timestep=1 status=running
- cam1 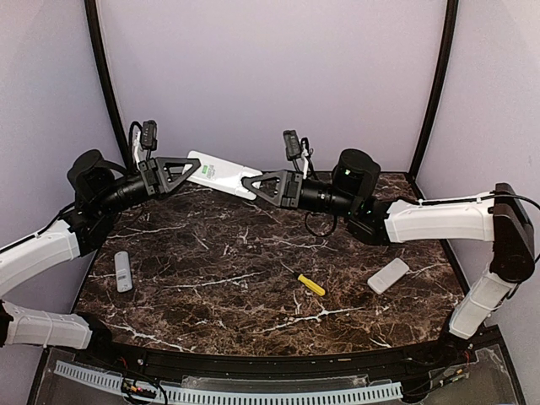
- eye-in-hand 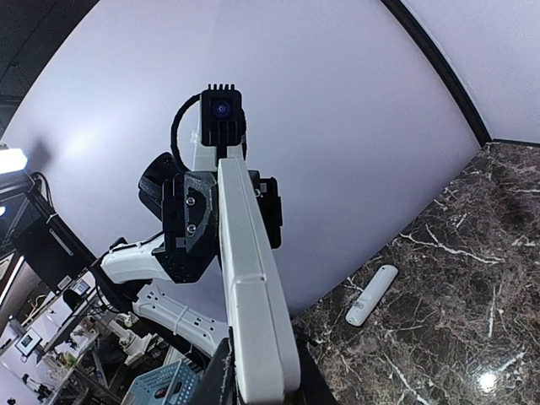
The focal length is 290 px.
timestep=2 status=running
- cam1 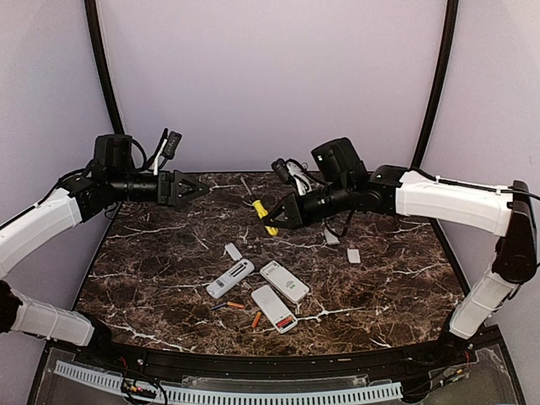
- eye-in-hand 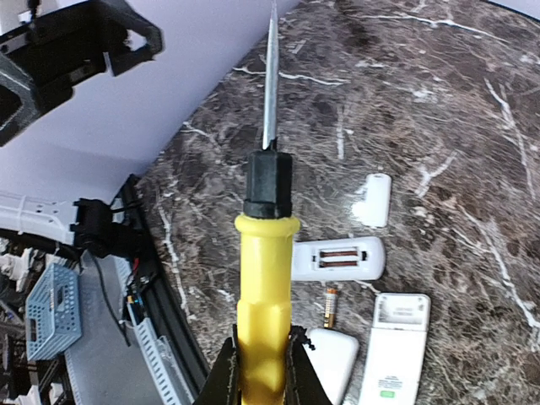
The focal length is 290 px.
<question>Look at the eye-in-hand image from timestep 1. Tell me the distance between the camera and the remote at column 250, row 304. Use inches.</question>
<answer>3.2 inches</answer>
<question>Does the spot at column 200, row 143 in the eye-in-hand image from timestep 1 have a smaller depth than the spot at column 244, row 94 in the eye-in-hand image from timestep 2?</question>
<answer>Yes</answer>
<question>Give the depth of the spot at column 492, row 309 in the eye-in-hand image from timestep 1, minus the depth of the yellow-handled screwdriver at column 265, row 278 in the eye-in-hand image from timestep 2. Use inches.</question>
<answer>8.8 inches</answer>
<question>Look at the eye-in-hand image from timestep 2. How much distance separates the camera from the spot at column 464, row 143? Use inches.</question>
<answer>10.6 inches</answer>
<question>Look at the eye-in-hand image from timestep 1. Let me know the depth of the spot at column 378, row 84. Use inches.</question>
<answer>23.4 inches</answer>
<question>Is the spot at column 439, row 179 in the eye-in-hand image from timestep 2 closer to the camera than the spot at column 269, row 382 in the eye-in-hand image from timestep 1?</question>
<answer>No</answer>
